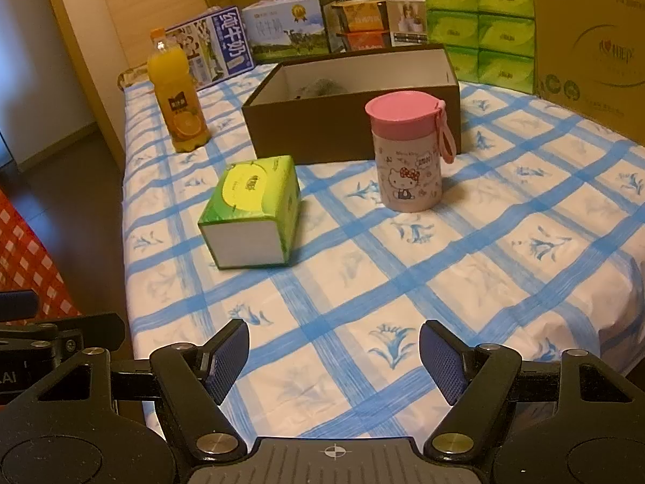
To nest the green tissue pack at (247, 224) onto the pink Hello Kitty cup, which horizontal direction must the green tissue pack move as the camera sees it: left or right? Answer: right
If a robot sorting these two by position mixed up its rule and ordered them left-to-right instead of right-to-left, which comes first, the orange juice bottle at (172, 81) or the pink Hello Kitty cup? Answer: the orange juice bottle
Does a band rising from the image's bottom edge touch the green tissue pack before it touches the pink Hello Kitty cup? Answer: yes
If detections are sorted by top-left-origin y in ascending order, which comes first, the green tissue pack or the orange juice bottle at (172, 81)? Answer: the orange juice bottle
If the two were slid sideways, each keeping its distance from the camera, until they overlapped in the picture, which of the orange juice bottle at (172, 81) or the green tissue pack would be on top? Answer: the green tissue pack
